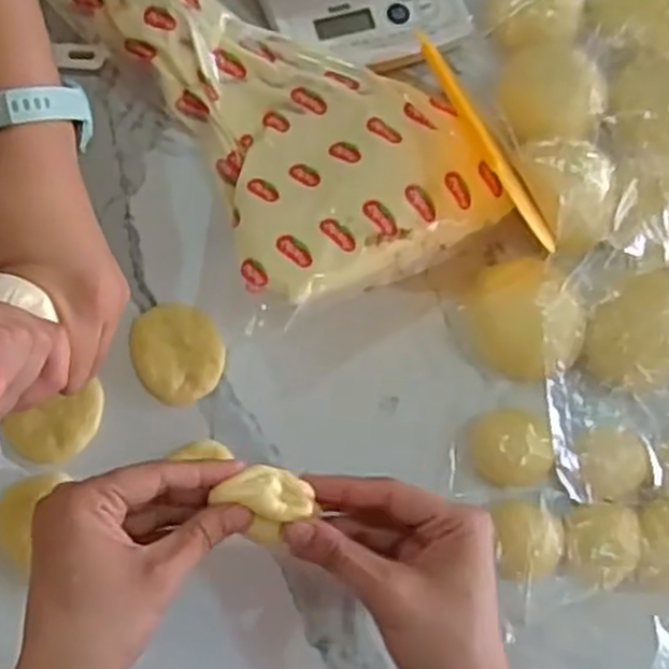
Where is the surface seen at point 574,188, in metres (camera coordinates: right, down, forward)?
(0.131, -0.080, 0.476)

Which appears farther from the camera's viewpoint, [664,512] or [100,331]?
[664,512]

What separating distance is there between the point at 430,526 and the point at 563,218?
200mm

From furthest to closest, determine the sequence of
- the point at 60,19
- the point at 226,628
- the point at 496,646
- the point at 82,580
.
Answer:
the point at 60,19 → the point at 226,628 → the point at 496,646 → the point at 82,580

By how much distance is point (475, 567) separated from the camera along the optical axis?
1.182 feet

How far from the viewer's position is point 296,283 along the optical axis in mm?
430

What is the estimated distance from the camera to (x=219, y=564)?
1.465ft

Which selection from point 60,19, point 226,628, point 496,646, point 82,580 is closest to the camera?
point 82,580

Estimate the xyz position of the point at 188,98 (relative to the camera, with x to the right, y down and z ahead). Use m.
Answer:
(-0.086, -0.139, 0.483)

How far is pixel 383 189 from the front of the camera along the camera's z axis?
0.449 metres

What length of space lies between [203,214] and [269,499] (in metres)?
0.199

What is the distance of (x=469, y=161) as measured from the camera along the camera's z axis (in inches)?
18.35

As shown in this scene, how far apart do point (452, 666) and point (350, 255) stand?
20.5 centimetres

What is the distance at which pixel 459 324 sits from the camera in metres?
0.496

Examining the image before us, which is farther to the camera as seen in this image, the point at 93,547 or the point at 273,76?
the point at 273,76

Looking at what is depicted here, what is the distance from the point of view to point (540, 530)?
1.475ft

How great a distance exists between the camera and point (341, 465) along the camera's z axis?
1.533ft

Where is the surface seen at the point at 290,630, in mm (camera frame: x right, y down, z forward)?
(-24, 158, 441)

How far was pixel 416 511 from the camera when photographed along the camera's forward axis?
1.215 ft

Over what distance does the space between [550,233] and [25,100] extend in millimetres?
283

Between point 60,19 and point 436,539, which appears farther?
point 60,19

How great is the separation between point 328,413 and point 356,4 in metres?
0.250
